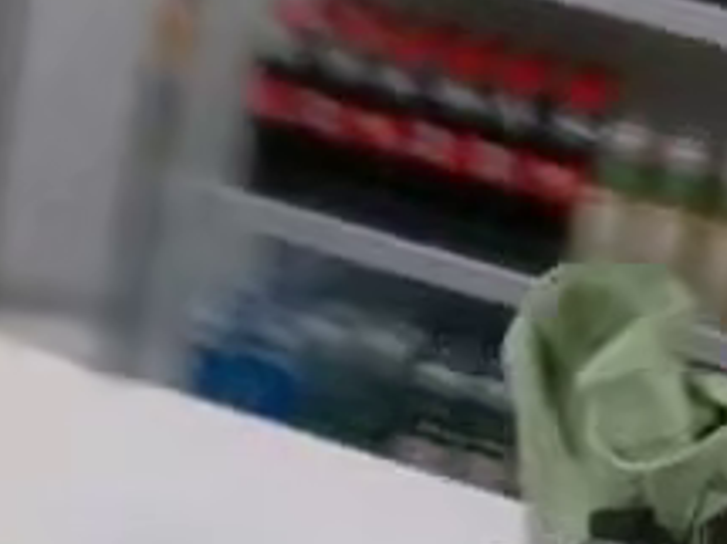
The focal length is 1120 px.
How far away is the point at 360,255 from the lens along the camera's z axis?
1373mm

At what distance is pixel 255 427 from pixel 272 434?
0.035 feet

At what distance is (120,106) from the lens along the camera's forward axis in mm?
2196

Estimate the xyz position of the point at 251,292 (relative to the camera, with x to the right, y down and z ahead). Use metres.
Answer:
(-0.138, 0.026, 1.552)

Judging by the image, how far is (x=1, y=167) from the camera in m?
2.296

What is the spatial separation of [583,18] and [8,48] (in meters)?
1.174

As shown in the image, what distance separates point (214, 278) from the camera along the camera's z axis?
1.592 metres

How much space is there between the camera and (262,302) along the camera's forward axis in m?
1.515

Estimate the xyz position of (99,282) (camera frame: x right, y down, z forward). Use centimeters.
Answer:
(-48.1, 1.8, 228.3)

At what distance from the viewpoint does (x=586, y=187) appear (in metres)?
1.303

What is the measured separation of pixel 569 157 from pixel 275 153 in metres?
0.367

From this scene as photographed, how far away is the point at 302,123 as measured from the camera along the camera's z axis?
4.536 feet

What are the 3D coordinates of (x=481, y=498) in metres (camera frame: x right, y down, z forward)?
(0.067, 0.124, 0.615)

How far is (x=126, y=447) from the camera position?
604mm

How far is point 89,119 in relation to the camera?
7.294ft
